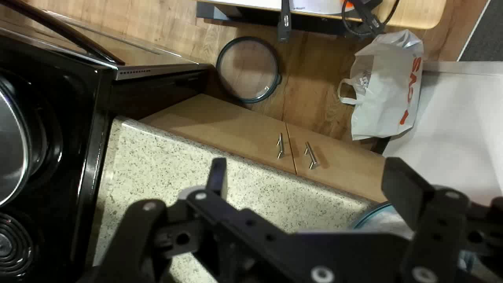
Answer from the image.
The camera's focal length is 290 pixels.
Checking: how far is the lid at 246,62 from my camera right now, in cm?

135.3 centimeters or so.

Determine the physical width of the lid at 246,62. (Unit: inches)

11.1 inches wide.

